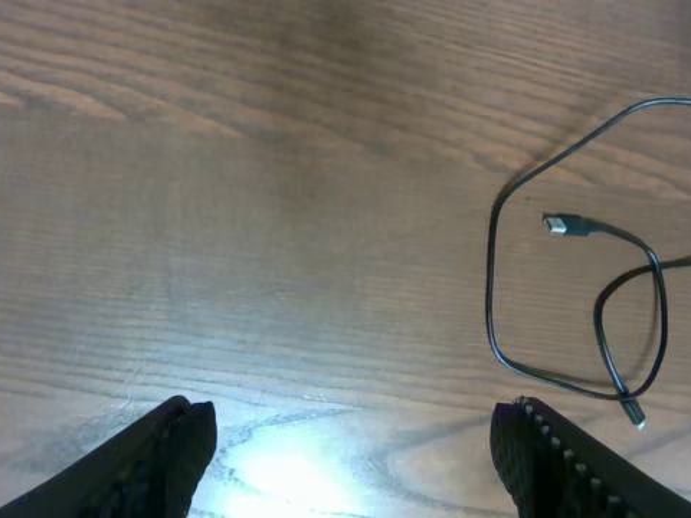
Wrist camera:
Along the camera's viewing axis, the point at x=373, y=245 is 33.2 cm out.
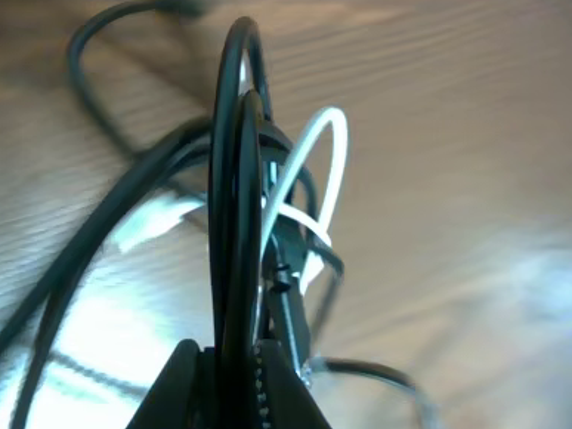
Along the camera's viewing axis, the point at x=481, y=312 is 32.9 cm out.
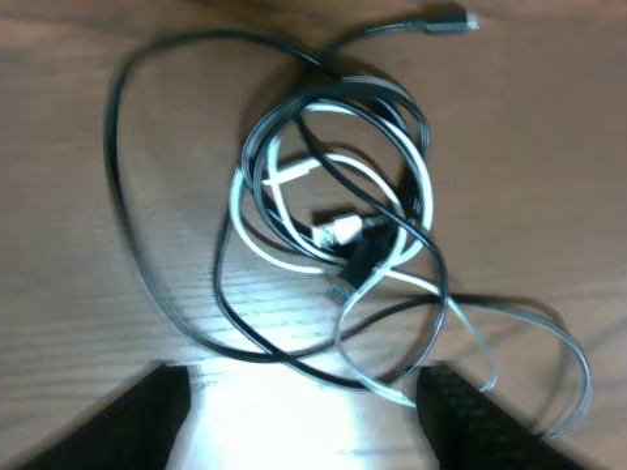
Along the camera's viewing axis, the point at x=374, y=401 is 26.6 cm out.
